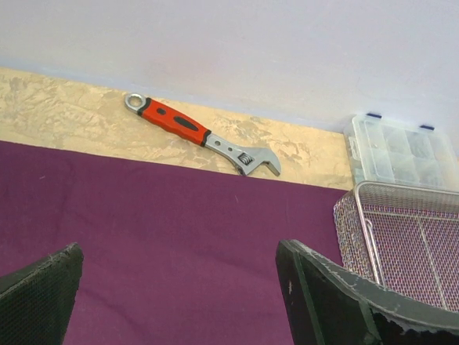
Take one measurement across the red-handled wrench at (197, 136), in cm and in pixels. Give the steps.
Actual span ≈ 24.7 cm
Endpoints: (127, 106), (279, 172)
Span in the image = √((279 - 127)² + (172 - 106)²) = 166 px
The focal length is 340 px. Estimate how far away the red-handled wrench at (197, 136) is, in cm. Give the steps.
Distance = focal length · actual span / span in the image = 340 · 24.7 / 166 = 50.6 cm
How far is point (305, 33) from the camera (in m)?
0.440
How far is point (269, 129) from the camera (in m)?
0.556
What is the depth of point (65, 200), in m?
0.411
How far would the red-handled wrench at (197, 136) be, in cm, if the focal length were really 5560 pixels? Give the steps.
Distance = focal length · actual span / span in the image = 5560 · 24.7 / 166 = 827.3 cm
